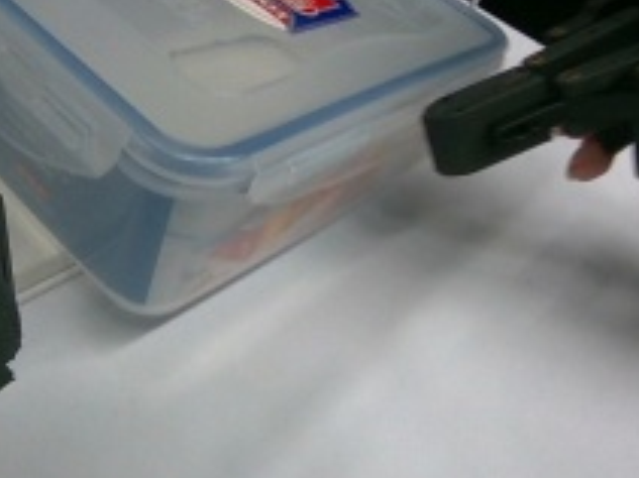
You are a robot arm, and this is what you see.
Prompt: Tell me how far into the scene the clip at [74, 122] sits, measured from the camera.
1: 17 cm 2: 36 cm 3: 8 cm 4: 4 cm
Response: 1

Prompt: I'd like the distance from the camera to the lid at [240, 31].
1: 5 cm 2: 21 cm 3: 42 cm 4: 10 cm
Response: 2

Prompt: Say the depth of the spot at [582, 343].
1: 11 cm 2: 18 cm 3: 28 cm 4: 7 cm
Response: 3

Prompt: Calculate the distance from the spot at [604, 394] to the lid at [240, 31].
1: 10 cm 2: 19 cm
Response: 2

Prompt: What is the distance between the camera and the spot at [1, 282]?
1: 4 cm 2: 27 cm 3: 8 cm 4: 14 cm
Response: 3

